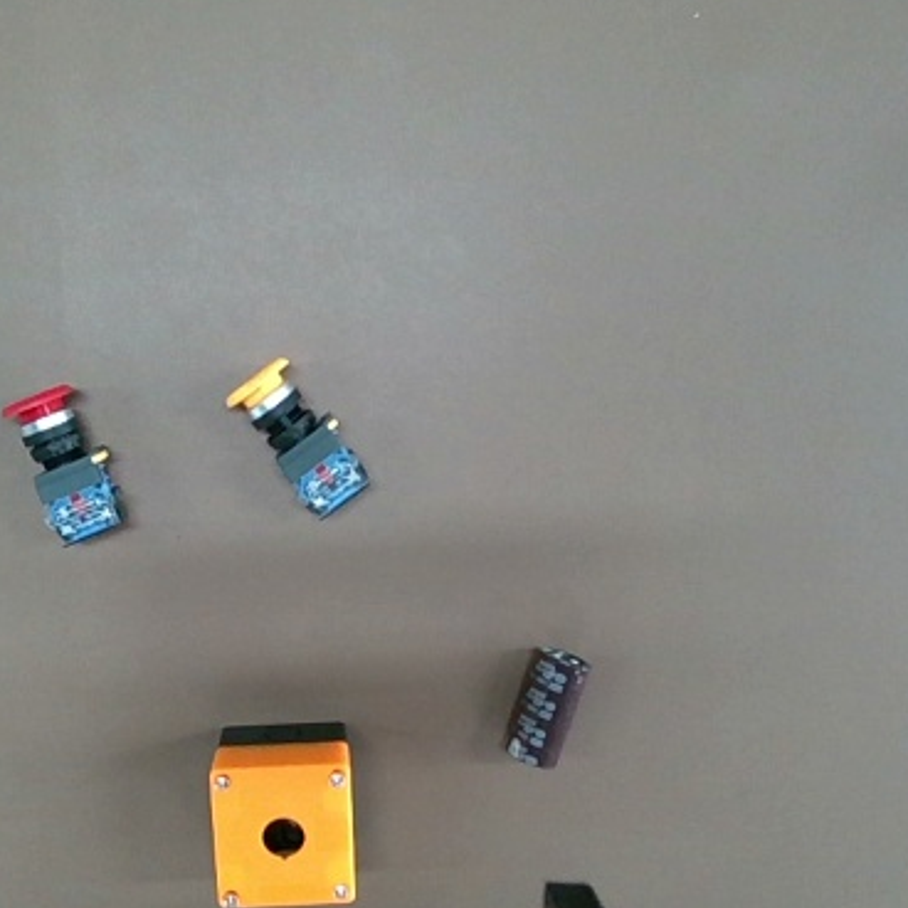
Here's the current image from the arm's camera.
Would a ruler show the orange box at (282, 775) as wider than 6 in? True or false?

false

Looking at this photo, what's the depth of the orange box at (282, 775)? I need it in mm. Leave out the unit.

489

